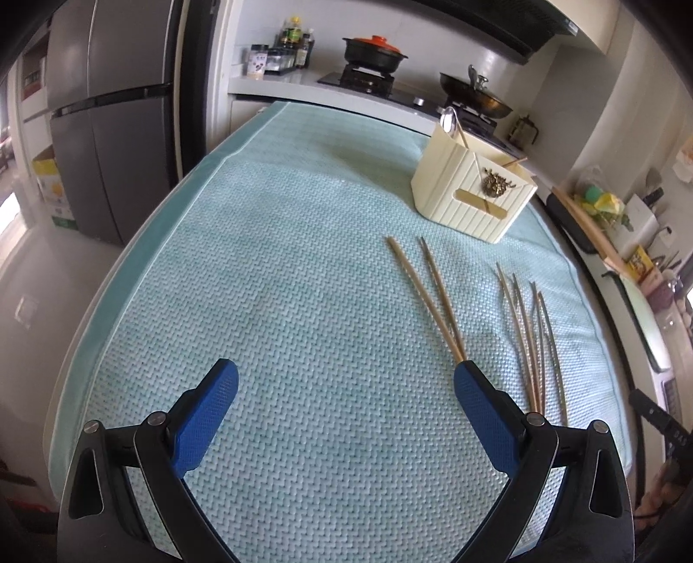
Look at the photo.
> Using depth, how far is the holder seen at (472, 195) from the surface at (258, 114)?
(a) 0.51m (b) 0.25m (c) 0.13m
a
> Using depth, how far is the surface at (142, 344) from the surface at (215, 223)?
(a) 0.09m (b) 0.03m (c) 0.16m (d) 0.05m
c
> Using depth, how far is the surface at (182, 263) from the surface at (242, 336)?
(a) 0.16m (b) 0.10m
b
